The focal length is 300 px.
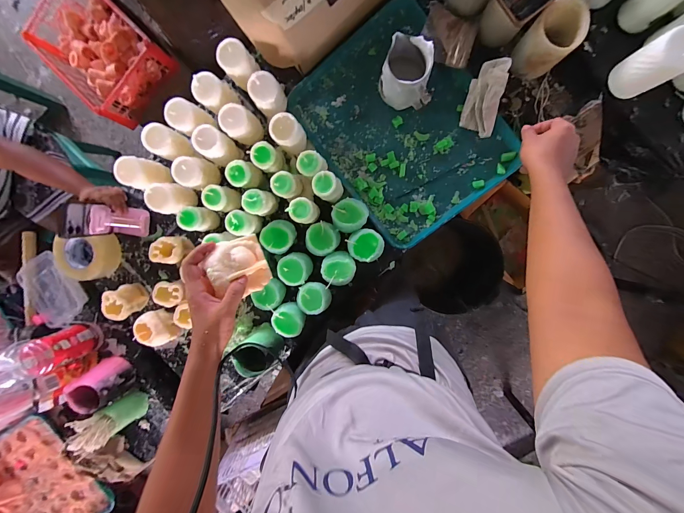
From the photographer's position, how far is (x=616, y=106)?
1.891 ft

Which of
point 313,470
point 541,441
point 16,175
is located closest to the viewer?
point 541,441

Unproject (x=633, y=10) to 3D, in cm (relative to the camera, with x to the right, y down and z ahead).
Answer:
(51.8, -43.8, 52.4)

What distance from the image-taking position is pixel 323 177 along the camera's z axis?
0.583m

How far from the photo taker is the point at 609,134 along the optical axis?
62.8 cm

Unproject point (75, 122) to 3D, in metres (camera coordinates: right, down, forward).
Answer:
(-1.244, -0.626, 1.381)

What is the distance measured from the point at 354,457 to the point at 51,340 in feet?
2.403

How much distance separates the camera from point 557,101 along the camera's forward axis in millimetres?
623

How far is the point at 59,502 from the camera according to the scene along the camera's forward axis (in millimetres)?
801

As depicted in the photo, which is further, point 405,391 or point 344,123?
point 344,123

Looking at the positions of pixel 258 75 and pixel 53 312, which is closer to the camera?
pixel 258 75

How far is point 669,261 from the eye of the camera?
1.219m

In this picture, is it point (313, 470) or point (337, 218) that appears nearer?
point (313, 470)

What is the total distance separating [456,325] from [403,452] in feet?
3.824

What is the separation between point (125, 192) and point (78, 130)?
43.35 inches

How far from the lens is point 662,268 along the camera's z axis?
4.019 ft

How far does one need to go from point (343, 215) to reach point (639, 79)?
0.569 m

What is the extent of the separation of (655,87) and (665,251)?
1.063 m

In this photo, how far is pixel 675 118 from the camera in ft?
1.838

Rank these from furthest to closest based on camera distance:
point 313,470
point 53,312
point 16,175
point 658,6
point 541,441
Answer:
point 16,175 → point 53,312 → point 658,6 → point 313,470 → point 541,441

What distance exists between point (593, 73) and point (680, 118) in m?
0.178

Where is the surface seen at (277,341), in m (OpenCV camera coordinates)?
(-0.147, 0.195, 0.676)

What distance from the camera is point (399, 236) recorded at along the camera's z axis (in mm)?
671
